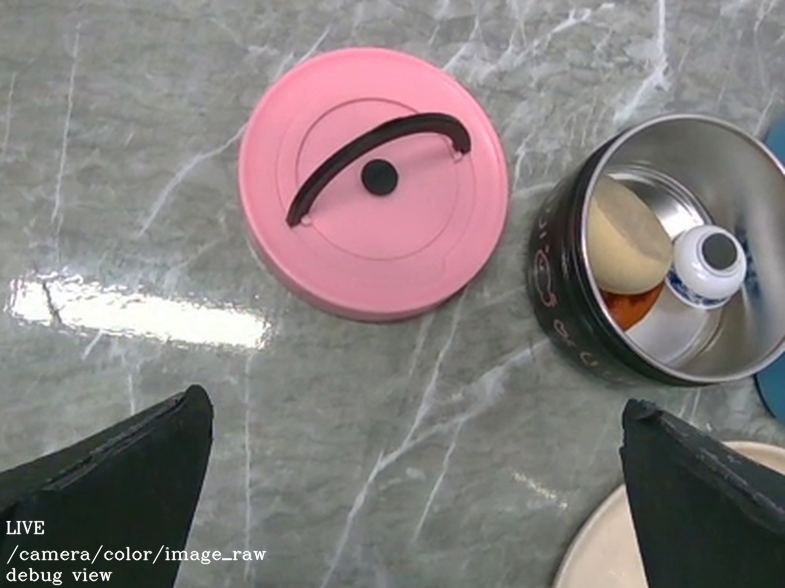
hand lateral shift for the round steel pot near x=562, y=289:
56 mm to the right.
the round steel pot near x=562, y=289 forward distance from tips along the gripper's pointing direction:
130 mm.
